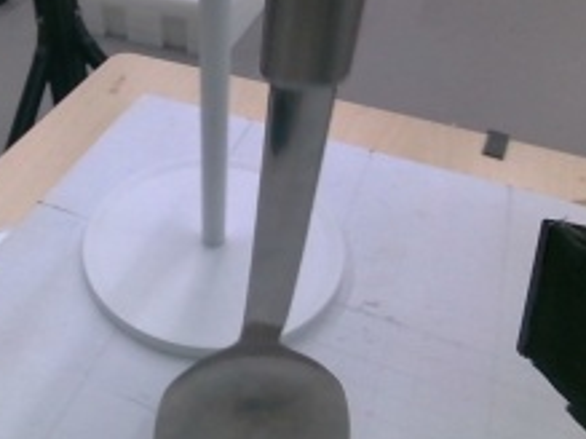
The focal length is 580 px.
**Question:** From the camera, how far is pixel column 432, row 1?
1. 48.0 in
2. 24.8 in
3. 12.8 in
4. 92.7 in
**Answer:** 4

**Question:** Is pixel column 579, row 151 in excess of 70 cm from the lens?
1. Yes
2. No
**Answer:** 1

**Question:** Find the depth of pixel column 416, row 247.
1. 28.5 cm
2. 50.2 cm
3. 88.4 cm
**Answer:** 2

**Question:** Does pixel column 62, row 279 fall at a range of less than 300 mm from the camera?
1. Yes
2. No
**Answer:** 2

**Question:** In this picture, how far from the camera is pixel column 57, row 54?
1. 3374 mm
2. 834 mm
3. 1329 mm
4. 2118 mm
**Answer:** 3

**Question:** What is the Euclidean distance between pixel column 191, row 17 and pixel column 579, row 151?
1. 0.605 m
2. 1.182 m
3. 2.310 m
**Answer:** 2

